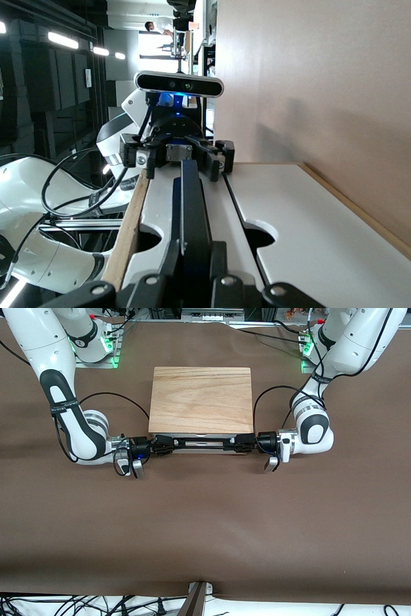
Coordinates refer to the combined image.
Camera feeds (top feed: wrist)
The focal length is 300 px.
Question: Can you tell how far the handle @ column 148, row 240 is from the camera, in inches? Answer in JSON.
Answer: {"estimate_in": 9}

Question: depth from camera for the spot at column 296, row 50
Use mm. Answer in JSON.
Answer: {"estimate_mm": 406}

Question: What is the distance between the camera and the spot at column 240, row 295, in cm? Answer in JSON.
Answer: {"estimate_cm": 11}

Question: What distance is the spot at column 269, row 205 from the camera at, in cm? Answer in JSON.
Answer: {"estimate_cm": 25}

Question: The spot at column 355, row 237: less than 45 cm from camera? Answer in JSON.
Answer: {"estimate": true}

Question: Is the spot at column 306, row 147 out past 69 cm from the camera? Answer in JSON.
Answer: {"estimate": false}

